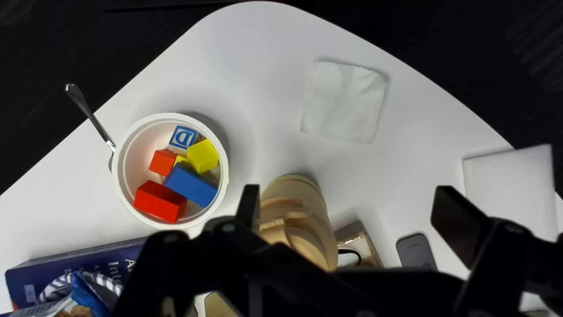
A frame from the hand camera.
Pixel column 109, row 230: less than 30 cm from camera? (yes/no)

No.

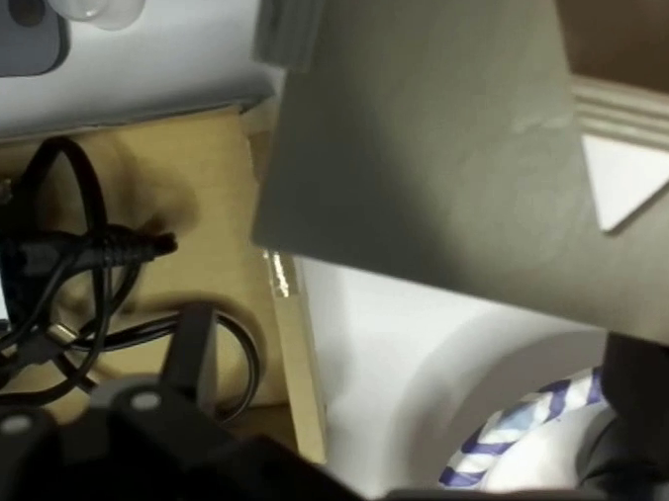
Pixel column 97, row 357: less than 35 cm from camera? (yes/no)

Yes.

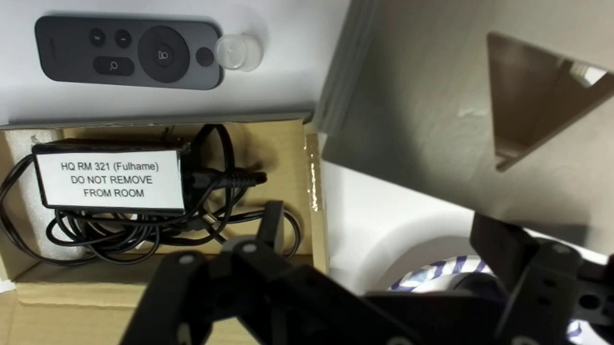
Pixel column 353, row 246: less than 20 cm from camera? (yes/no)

No.

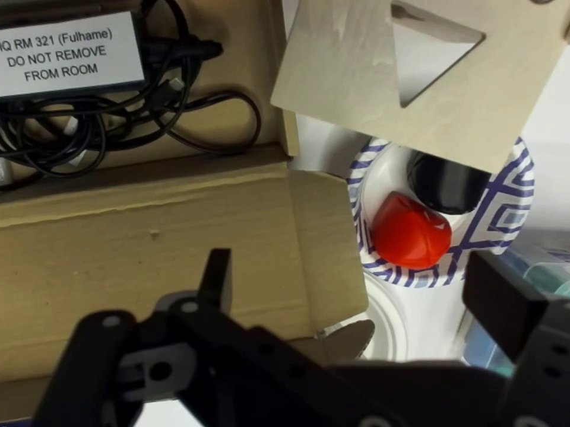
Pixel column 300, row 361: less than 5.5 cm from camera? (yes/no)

No.

